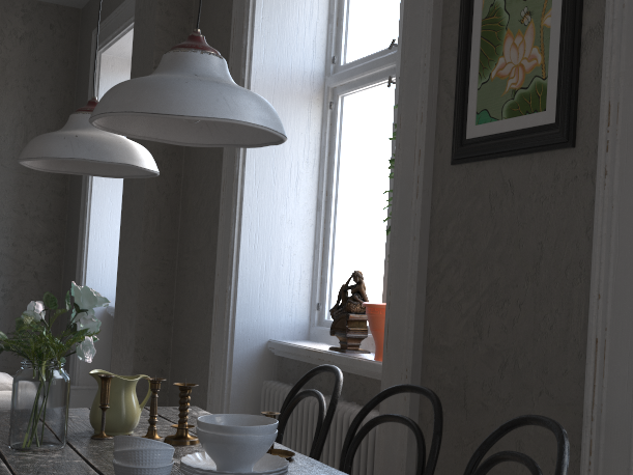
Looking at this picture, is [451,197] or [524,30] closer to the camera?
[524,30]

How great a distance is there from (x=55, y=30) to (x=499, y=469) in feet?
20.9

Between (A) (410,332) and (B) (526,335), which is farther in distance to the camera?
(A) (410,332)

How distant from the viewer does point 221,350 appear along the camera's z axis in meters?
4.18

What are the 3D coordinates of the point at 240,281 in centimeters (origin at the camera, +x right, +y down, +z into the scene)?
(-33, 20, 413)

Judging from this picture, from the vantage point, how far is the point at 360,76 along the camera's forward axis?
403 centimetres

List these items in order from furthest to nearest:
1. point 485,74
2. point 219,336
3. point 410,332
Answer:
1. point 219,336
2. point 410,332
3. point 485,74

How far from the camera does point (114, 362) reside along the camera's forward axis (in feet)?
17.0

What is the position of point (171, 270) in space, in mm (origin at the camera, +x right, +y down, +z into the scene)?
(-765, 175, 4942)

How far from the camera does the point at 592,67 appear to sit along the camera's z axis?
2148mm

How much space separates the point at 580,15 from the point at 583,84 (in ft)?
0.56

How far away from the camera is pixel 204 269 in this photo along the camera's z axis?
4.55 meters

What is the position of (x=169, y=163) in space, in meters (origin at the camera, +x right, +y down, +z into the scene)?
(-0.77, -0.39, 4.95)

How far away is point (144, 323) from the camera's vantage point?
4.88 metres

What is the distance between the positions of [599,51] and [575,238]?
44 centimetres

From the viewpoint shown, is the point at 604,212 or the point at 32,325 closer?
the point at 604,212

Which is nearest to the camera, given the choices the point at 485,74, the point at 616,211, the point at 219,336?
the point at 616,211

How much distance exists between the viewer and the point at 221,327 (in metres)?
4.20

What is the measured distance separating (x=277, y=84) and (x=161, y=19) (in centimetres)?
106

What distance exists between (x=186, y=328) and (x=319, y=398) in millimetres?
2026

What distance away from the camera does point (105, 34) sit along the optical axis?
6797mm

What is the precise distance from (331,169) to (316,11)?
0.74m

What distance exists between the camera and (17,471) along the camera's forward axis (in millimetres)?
2048
